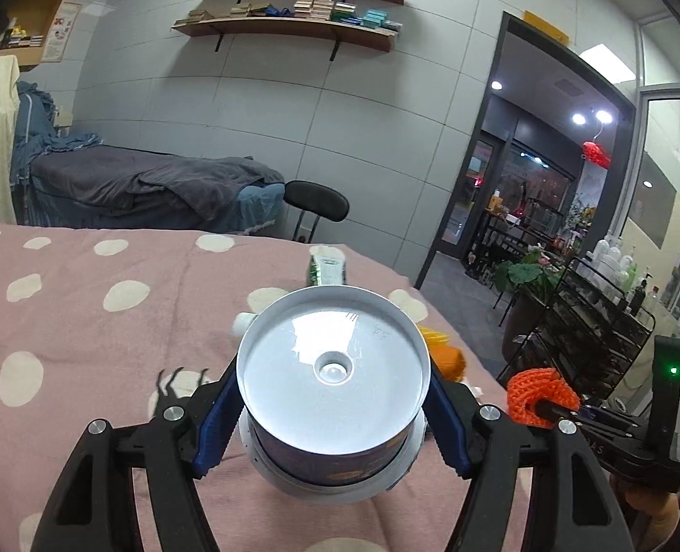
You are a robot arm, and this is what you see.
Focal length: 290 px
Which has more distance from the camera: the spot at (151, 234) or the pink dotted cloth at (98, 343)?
The spot at (151, 234) sits farther back.
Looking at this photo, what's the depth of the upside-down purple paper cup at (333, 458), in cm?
Approximately 6.8 centimetres.
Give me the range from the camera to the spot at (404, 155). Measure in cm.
It's about 124.4 centimetres away.
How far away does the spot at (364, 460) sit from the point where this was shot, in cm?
Depth: 7.4 centimetres.
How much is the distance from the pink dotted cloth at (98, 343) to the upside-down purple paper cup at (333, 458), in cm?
About 30.0 centimetres, straight-line.
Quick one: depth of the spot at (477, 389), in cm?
I'd say 30.3 centimetres.
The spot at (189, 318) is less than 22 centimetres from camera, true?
No.
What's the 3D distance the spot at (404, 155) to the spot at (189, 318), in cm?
Estimated: 122.3 centimetres.
